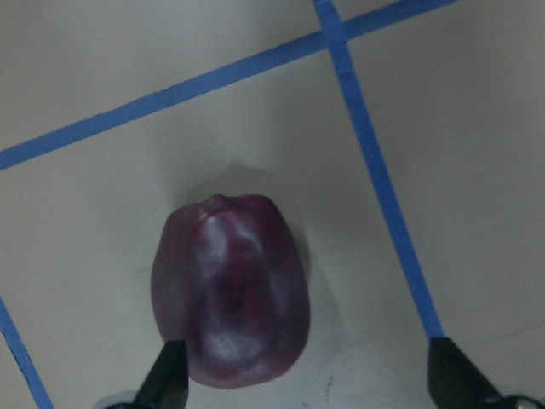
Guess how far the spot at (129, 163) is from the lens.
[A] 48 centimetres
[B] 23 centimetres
B
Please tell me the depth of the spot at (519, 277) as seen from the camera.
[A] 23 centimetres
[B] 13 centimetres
A
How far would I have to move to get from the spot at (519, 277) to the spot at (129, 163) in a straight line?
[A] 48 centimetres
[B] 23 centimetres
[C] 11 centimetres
B
